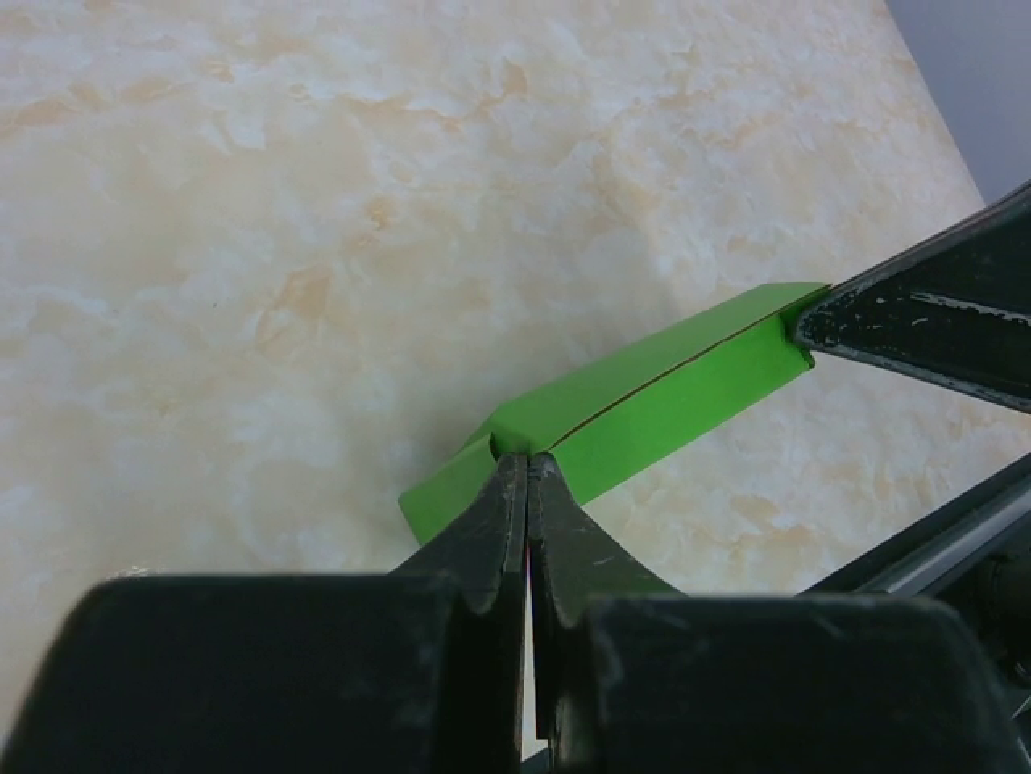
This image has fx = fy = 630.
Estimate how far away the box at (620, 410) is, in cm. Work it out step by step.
Actual span ≈ 3.3 cm
Edges: (597, 361), (646, 466)
Span in pixels = sqrt((646 - 597)^2 + (466 - 361)^2) = 116 px
Distance = focal length * actual span / span in pixels = 630 * 3.3 / 116 = 17.9 cm
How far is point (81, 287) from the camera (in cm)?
19.4
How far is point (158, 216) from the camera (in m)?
0.211
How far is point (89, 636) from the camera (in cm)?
3.3
